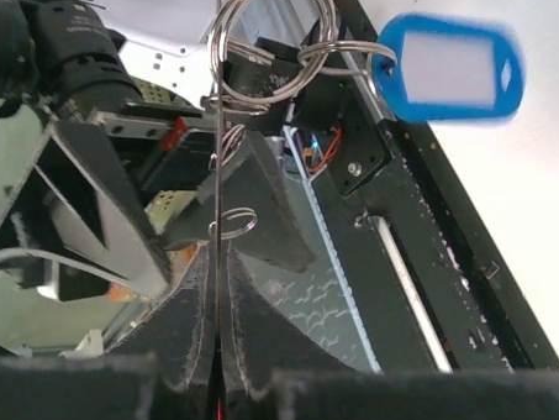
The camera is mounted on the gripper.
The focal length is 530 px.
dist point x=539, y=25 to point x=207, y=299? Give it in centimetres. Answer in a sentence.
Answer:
A string stretched from point x=539, y=25 to point x=207, y=299 would measure 41.1 centimetres.
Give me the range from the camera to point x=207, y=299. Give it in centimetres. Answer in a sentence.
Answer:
In this image, the depth of point x=207, y=299 is roughly 9.9 centimetres.
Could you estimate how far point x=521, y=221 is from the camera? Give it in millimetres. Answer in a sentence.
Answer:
The estimated depth of point x=521, y=221 from the camera is 419 millimetres.
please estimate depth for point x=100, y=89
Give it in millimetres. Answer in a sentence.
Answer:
Point x=100, y=89 appears at a camera distance of 270 millimetres.
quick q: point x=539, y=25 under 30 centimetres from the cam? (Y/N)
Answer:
N
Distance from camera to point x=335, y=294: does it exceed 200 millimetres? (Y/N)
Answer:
Y
